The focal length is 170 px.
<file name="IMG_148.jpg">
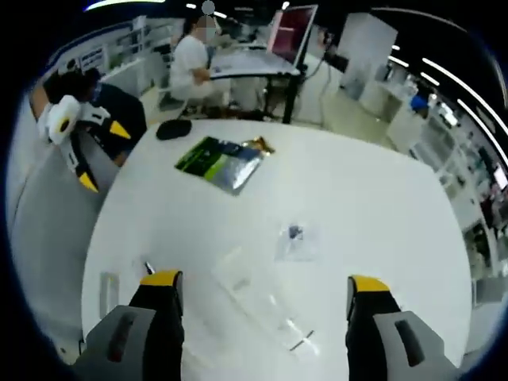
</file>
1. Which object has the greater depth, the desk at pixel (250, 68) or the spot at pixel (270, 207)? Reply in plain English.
Probably the desk at pixel (250, 68).
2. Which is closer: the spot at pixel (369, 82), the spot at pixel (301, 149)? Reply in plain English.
Looks like the spot at pixel (301, 149).
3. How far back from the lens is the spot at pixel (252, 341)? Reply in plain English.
Depth: 0.161 m.
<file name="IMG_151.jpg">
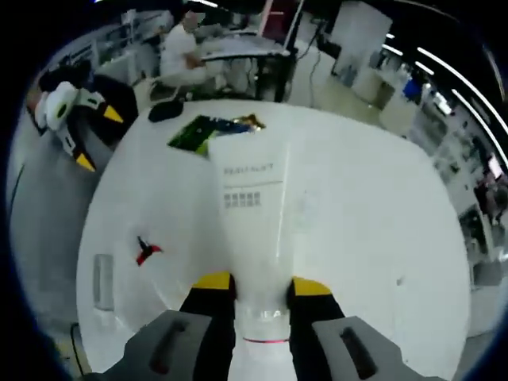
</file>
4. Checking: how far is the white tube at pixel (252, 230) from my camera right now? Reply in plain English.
I'd say 0.095 m.
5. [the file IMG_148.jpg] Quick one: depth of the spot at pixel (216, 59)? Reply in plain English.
Approximately 0.468 m.
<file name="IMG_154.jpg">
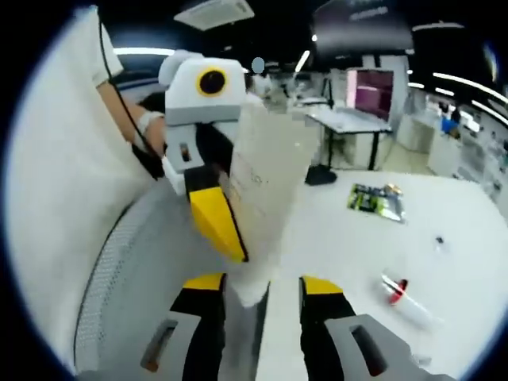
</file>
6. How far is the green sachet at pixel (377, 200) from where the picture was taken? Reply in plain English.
Maybe 0.356 m.
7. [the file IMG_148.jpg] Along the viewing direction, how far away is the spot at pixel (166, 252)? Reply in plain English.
I'd say 0.213 m.
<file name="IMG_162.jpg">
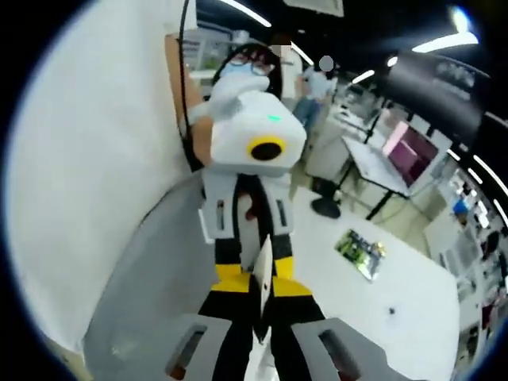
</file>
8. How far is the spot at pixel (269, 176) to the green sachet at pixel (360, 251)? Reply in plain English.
That's roughly 0.400 m.
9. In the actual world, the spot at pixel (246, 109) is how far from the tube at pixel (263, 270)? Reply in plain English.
Close to 0.103 m.
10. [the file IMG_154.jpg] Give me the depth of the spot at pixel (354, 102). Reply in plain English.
I'd say 0.630 m.
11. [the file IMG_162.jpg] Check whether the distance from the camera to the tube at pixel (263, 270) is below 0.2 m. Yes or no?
Yes
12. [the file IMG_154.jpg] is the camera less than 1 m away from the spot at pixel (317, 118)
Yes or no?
Yes
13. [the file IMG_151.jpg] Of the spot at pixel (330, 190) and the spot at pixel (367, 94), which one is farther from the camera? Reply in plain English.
The spot at pixel (367, 94) is more distant.
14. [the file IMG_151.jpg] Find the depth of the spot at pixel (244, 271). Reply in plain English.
About 0.094 m from the camera.
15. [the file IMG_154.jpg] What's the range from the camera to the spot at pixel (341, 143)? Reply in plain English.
2.033 m.
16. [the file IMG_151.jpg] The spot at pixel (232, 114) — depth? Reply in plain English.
The spot at pixel (232, 114) sits about 0.362 m away.
